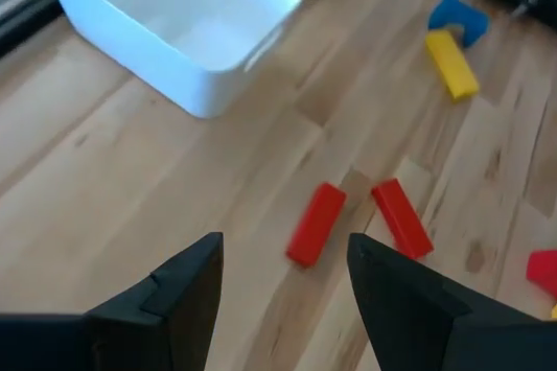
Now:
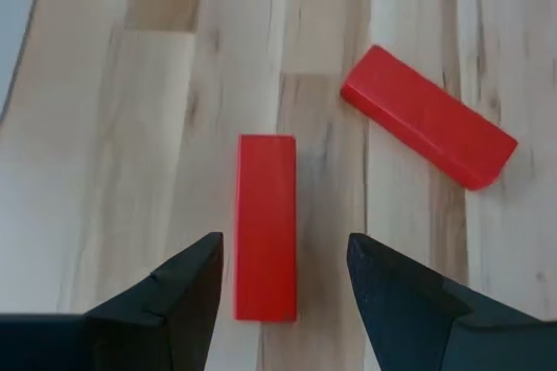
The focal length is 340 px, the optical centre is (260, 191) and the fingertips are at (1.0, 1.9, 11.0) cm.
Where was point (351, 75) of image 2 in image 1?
[381, 185]
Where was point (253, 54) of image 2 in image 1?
[342, 152]
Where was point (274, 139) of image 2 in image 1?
[339, 191]
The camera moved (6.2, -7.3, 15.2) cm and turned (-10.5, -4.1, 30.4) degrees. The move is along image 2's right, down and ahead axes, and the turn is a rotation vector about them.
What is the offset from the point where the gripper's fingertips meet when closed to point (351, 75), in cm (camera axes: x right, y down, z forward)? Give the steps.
In image 1: (381, 185)
Lens distortion: small
Corrected for the turn = (381, 185) rotated by (10.5, 4.1, -30.4) degrees = (375, 52)
Parallax in x = 375 - 351 = 24 px
Pixels from centre = 375 - 260 = 115 px
Depth = (focal length × move right - pixels from centre × move ahead) / parallax = (340 × 6.2 - 115 × 15.2) / 24 = (2108 - 1748) / 24 = 360 / 24 = 15.0 cm
Right of the camera = (x - centre x) × depth / focal length = (351 - 260) × 15.0 / 340 = 4.0 cm
Down from the camera = (y - centre y) × depth / focal length = (75 - 191) × 15.0 / 340 = -5.1 cm
From the fingertips = (right, down, depth) - fingertips = (4.0, -5.1, 15.0) - (1.0, 1.9, 11.0) = (3.0, -7.0, 4.0) cm
Between the fingers? no
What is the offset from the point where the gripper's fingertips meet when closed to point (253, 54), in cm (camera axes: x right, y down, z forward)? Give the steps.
In image 1: (342, 152)
Lens distortion: small
Corrected for the turn = (342, 152) rotated by (10.5, 4.1, -30.4) degrees = (322, 42)
Parallax in x = 322 - 253 = 69 px
Pixels from centre = 322 - 260 = 62 px
Depth = (focal length × move right - pixels from centre × move ahead) / parallax = (340 × 6.2 - 62 × 15.2) / 69 = (2108 - 942.4) / 69 = 1165.6 / 69 = 16.9 cm
Right of the camera = (x - centre x) × depth / focal length = (253 - 260) × 16.9 / 340 = -0.3 cm
Down from the camera = (y - centre y) × depth / focal length = (54 - 191) × 16.9 / 340 = -6.8 cm
From the fingertips = (right, down, depth) - fingertips = (-0.3, -6.8, 16.9) - (1.0, 1.9, 11.0) = (-1.3, -8.7, 5.9) cm
Between the fingers? no
